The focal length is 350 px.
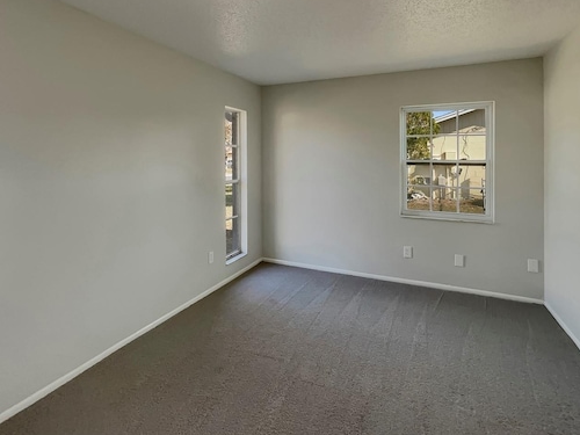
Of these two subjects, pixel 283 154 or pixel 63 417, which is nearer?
pixel 63 417

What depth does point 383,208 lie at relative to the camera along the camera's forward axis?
408 cm

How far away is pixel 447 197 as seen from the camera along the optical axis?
393 centimetres

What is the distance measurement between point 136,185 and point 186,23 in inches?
50.7

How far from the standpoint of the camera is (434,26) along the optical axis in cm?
252

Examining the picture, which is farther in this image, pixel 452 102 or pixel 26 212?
pixel 452 102

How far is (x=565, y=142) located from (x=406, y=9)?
1736mm

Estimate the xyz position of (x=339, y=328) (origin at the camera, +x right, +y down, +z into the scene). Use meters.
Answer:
(0.42, 0.94, 3.05)

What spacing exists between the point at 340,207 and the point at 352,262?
0.70 m

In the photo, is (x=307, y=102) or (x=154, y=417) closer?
(x=154, y=417)

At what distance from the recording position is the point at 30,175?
2.03 metres

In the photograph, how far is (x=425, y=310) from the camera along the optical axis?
3.39 m

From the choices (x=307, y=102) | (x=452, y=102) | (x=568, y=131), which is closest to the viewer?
(x=568, y=131)

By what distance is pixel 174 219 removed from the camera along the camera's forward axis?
322 centimetres

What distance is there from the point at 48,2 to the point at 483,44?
3.26 m

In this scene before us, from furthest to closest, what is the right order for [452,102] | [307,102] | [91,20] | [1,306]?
[307,102] > [452,102] > [91,20] > [1,306]

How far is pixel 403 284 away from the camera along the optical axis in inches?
160

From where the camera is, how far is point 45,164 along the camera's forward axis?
211 centimetres

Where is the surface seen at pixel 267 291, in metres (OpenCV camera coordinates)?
(-0.25, 0.80, 3.84)

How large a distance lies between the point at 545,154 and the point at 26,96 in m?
4.18

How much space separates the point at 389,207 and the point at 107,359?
3.10 meters

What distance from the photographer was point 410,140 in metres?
4.00

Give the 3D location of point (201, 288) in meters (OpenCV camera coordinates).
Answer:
(-0.92, 0.73, 3.67)
